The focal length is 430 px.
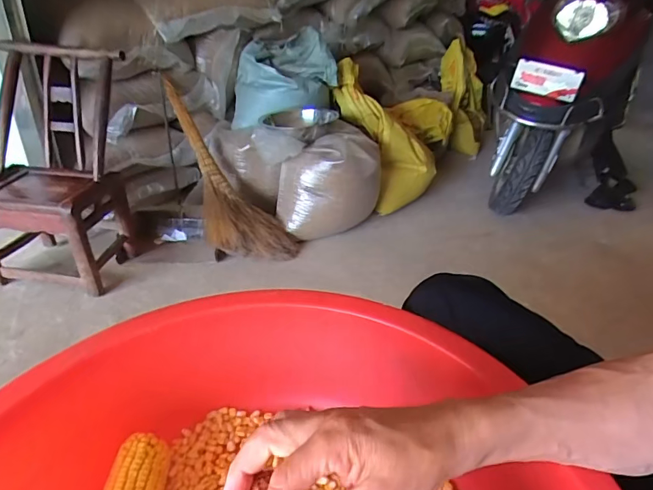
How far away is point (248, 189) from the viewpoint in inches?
66.44

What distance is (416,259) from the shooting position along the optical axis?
155.9cm

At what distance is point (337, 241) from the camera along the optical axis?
1595 mm

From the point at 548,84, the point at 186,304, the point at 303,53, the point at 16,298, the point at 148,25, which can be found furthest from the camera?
the point at 303,53

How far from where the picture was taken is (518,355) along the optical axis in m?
0.43

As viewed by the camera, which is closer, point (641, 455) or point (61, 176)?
point (641, 455)

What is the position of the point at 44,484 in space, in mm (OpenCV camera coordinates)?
(-259, 221, 400)

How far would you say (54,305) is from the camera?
124.8 centimetres

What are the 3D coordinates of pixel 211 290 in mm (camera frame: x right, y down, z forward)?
(-351, 141, 1332)

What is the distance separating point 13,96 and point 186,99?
22.71 inches

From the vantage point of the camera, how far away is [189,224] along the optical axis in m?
1.59

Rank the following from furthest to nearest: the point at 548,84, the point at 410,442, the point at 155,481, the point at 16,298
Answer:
the point at 548,84, the point at 16,298, the point at 155,481, the point at 410,442

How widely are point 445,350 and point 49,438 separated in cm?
38.5

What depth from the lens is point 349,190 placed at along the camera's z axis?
1520 millimetres

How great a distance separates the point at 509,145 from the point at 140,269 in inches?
59.01

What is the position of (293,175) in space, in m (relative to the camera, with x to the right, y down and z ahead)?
(-0.119, -0.253, 1.580)

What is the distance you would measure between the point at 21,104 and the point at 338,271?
1.09 meters

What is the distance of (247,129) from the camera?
1.66 m

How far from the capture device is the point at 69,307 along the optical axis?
1226 mm

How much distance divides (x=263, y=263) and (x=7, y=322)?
70.3 centimetres

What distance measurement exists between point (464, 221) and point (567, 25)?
832 millimetres

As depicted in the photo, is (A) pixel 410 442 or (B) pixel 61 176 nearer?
(A) pixel 410 442
